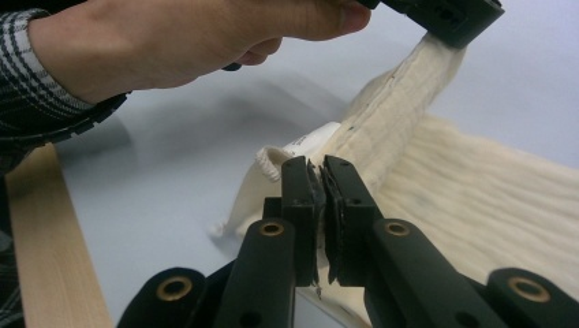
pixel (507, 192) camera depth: 16.7 cm
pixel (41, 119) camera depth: 17.2 cm
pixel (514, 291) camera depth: 5.1 cm
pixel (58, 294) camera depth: 16.7 cm
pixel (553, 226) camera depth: 15.3 cm
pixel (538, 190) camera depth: 16.5 cm
